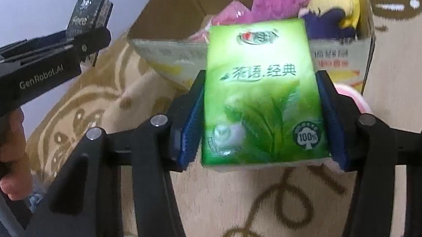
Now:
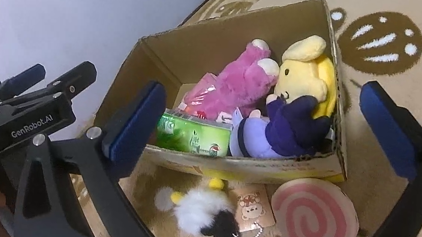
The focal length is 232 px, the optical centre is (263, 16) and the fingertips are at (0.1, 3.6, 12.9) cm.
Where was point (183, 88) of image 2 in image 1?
[208, 17]
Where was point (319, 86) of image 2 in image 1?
[347, 2]
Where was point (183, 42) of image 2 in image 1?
out of view
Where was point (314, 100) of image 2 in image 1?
[343, 13]
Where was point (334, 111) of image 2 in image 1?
[358, 24]
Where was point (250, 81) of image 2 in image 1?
out of view
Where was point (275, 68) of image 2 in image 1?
out of view
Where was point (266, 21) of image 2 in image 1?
out of view
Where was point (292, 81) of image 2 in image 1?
out of view
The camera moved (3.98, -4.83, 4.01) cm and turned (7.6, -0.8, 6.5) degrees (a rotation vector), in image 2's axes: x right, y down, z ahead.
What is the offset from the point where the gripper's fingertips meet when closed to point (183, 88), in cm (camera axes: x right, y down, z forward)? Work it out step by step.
Same point in image 1: (208, 17)
Lens distortion: too large to triangulate
Estimated depth ≈ 33.5 cm
Right of the camera ≈ -12.4 cm
Down from the camera ≈ 11.3 cm
From the fingertips = (right, down, depth) − fingertips = (-12.4, 11.3, 33.5) − (0.1, 3.6, 12.9) = (-12.5, 7.7, 20.6) cm
Between the fingers? no
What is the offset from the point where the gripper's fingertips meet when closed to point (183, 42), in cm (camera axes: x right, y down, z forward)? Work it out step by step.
Same point in image 1: out of view, so can't triangulate
Estimated depth ≈ 27.7 cm
Right of the camera ≈ -10.0 cm
Down from the camera ≈ 3.3 cm
From the fingertips = (right, down, depth) − fingertips = (-10.0, 3.3, 27.7) − (0.1, 3.6, 12.9) = (-10.1, -0.3, 14.8) cm
Between the fingers? no
